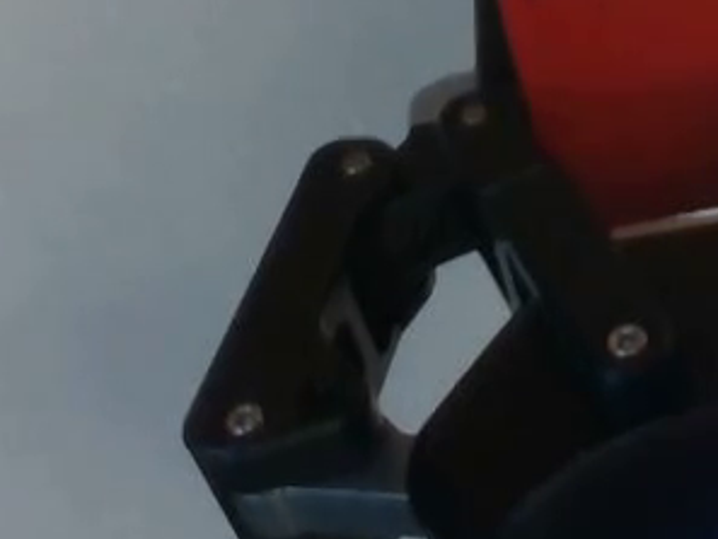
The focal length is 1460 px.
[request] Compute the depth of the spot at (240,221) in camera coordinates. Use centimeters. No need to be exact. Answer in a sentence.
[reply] Seen from the camera, the spot at (240,221) lies at a depth of 46 centimeters.
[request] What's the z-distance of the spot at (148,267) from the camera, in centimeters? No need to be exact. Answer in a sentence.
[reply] From the lens, the spot at (148,267) is about 47 centimeters away.
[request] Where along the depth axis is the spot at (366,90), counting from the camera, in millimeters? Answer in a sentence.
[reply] The estimated depth of the spot at (366,90) from the camera is 414 millimeters.
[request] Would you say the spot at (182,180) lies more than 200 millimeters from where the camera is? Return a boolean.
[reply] True
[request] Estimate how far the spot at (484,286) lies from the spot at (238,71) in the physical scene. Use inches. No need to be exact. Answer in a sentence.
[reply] The real-world distance between the spot at (238,71) and the spot at (484,286) is approximately 4 inches.
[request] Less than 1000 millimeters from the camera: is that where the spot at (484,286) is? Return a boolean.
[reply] True
